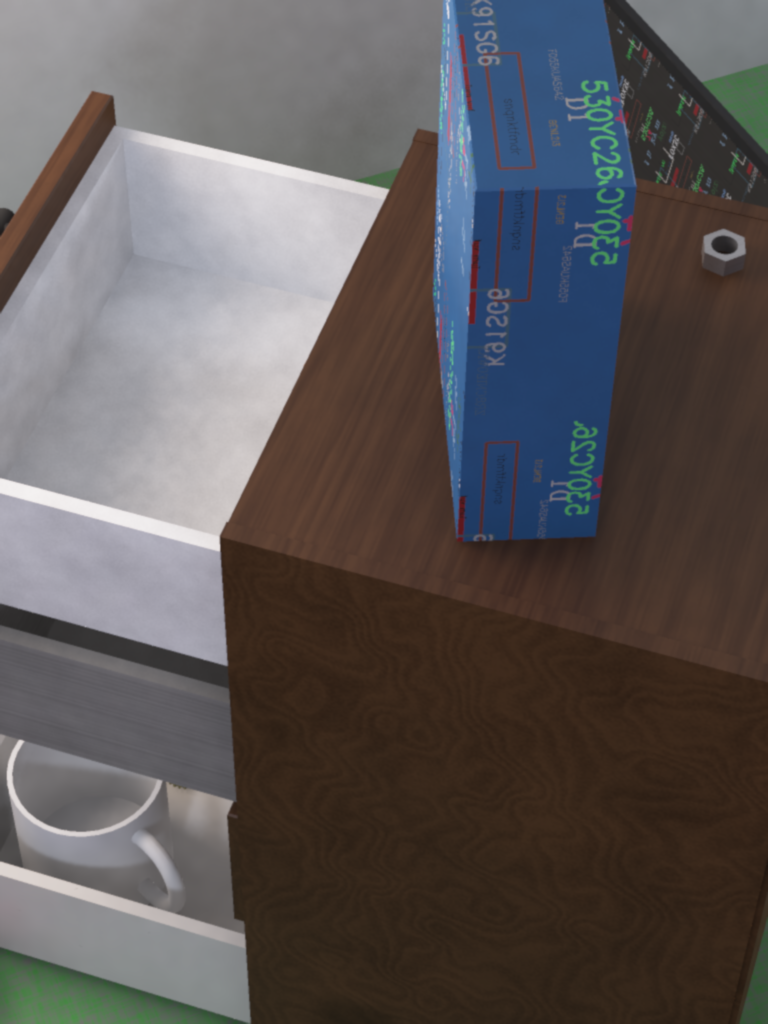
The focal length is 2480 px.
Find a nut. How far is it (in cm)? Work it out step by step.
Position in the image: (725, 245)
Endpoints: (702, 252), (745, 252)
Apparent size = 745 − 702 = 43 px
Actual size ≈ 2.0 cm
Distance = focal length × actual size ÷ apparent size = 2480 × 2.0 ÷ 43 = 115.3 cm
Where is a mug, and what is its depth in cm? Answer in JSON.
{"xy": [93, 806], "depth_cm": 151.6}
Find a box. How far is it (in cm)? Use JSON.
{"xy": [529, 261], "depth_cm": 93.9}
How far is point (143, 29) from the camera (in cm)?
171.4
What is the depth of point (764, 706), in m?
1.032
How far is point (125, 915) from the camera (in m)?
1.382
